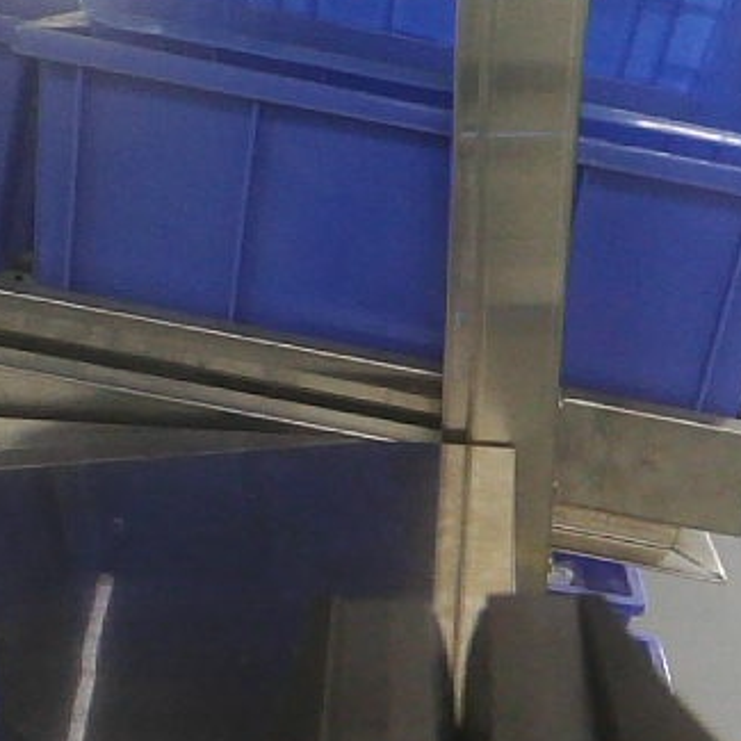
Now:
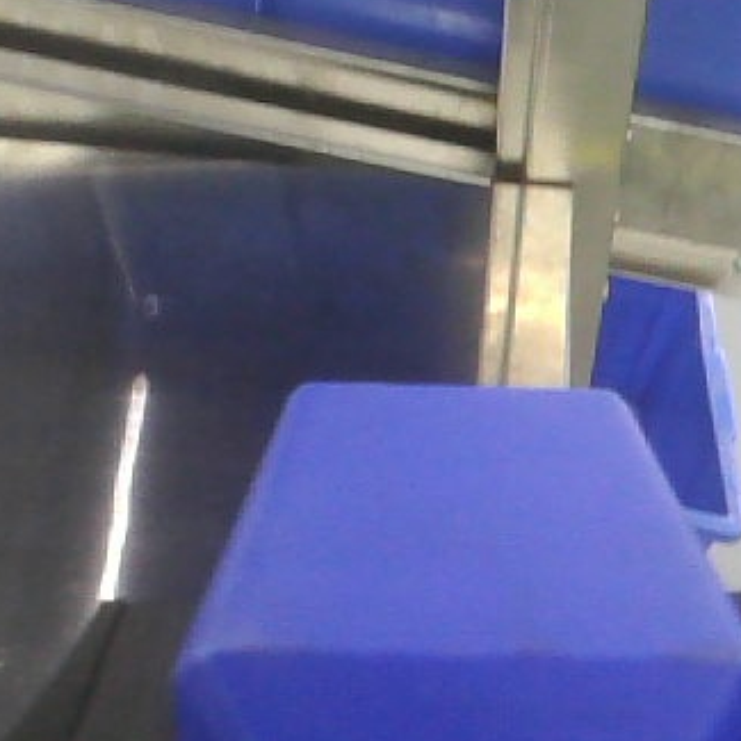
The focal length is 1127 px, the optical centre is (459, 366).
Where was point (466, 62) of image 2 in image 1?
[414, 356]
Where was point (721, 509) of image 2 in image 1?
out of view
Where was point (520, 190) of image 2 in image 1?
[466, 449]
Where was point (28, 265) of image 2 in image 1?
[1, 503]
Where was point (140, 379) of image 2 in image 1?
[101, 582]
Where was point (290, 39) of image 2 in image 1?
[258, 337]
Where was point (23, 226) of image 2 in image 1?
out of view
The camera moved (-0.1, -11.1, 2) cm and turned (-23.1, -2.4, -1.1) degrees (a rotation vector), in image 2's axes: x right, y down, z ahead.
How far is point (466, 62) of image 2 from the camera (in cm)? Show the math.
Match in image 1: (414, 356)
Lens distortion: small
Corrected for the turn = (414, 356) rotated by (23.1, 2.4, 1.1) degrees = (465, -127)
Disparity in y = -127 − 62 = -189 px
Pixels from centre = -127 − 366 = -493 px
Depth = (focal length × move down − pixels from centre × move ahead) / disparity = (1127 × (-11.1) − (-493) × 2) / (-189) = (-12509.7 − (-986)) / (-189) = -11523.7 / (-189) = 61.0 cm
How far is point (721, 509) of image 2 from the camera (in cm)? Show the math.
Match in image 1: out of view, so can't triangulate
Depth ≈ 95.1 cm
